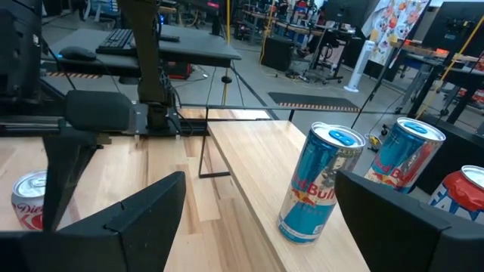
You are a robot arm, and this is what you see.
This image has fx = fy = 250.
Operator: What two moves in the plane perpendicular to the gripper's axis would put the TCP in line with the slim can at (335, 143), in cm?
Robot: right: 7.5 centimetres, down: 2.6 centimetres
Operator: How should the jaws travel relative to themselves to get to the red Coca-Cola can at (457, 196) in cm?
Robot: right: 19.8 centimetres, down: 7.8 centimetres, forward: 10.3 centimetres
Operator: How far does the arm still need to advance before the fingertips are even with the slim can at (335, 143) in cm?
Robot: 10.9 centimetres
